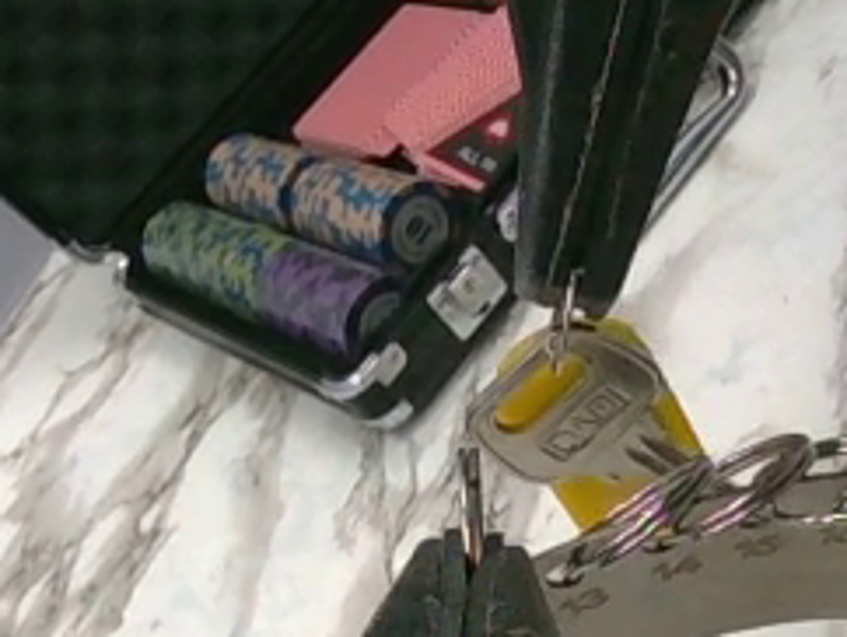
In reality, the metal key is 25 mm wide.
